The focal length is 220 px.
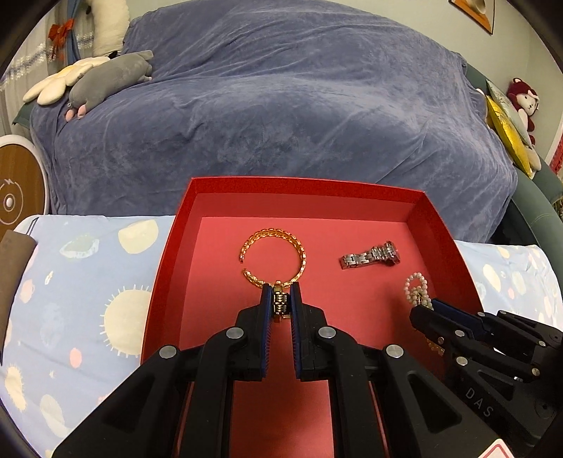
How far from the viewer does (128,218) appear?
0.678ft

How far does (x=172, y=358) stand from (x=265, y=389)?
90 mm

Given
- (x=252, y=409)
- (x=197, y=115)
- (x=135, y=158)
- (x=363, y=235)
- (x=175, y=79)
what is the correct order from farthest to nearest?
(x=175, y=79)
(x=135, y=158)
(x=197, y=115)
(x=363, y=235)
(x=252, y=409)

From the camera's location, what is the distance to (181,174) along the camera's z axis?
59.9 cm

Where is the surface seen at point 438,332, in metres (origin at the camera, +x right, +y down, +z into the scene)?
(0.100, 0.061, 0.104)

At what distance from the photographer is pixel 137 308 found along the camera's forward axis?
0.146 m

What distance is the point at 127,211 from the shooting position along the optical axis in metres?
0.661

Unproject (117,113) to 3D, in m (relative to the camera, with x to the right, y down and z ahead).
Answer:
(-0.531, -0.396, 0.464)

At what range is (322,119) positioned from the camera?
51.2cm

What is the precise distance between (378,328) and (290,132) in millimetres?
516

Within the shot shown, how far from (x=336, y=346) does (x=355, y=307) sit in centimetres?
10.8

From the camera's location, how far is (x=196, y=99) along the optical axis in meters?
0.500

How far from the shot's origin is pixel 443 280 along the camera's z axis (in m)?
0.167

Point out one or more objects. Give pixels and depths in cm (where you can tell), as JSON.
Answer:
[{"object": "blue-grey blanket", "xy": [282, 106], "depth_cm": 50.1}, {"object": "gold link watch band", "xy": [280, 303]}, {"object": "gold open cuff bracelet", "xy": [274, 255]}, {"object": "open red box", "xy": [303, 187], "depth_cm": 19.4}, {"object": "pale blue space-print cloth", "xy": [88, 282]}]

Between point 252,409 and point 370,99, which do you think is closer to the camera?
point 252,409

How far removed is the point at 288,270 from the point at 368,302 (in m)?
0.075

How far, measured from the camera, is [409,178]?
0.592 m

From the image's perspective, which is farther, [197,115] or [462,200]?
[462,200]
